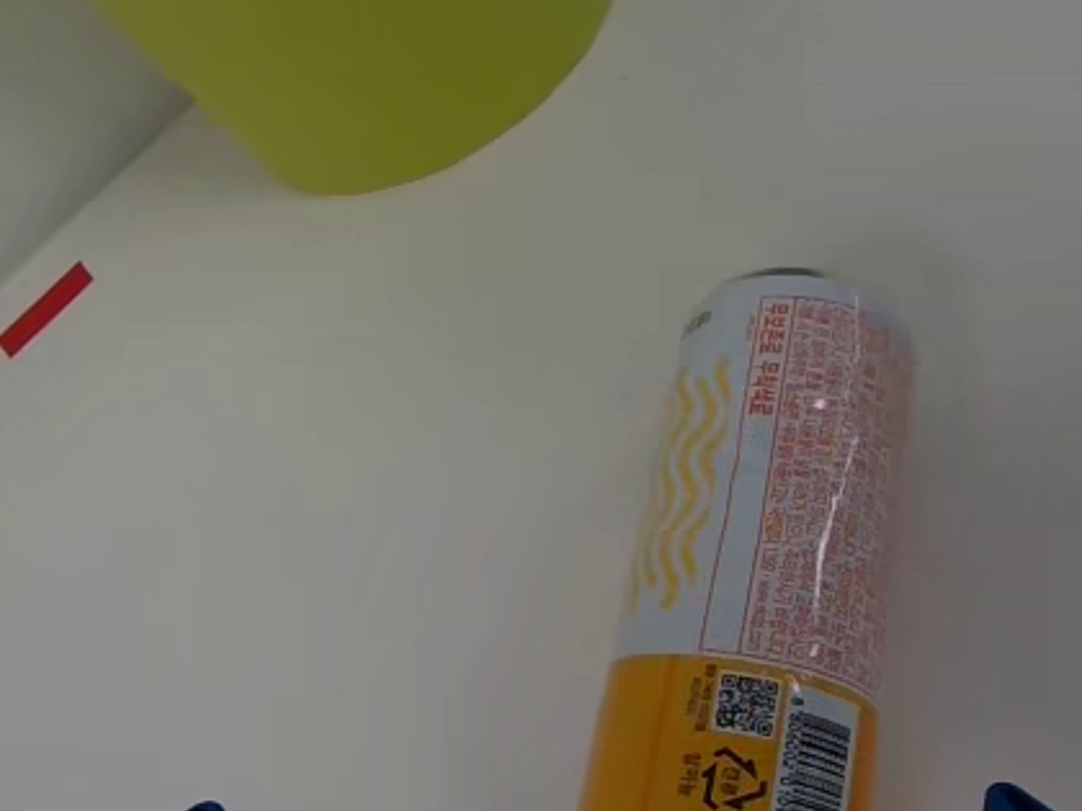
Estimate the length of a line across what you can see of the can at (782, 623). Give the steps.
Real span ~ 4.8 cm
Endpoints: (626, 598), (880, 640)
Span in the image = sqrt((880 - 626)**2 + (640 - 598)**2) = 257 px
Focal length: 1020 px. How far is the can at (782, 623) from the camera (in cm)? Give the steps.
Distance = focal length * real span / span in the image = 1020 * 4.8 / 257 = 19.1 cm
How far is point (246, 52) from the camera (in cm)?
30.2
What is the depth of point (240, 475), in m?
0.320
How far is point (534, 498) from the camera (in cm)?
27.1
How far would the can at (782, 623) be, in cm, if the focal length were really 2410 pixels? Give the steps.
Distance = focal length * real span / span in the image = 2410 * 4.8 / 257 = 45.0 cm
